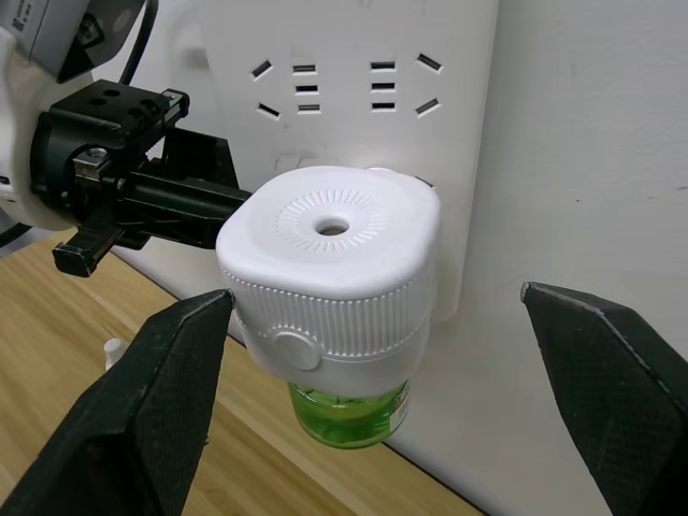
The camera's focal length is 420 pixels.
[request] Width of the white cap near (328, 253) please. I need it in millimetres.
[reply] About 53 mm.
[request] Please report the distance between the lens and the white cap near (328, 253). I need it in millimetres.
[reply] About 100 mm.
